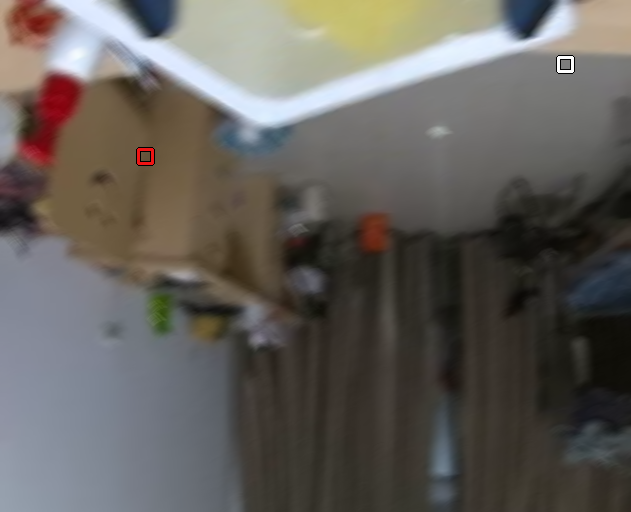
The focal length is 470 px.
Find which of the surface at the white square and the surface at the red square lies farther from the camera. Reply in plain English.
the surface at the white square

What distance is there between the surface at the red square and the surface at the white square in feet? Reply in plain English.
Around 4.7 ft, point to point.

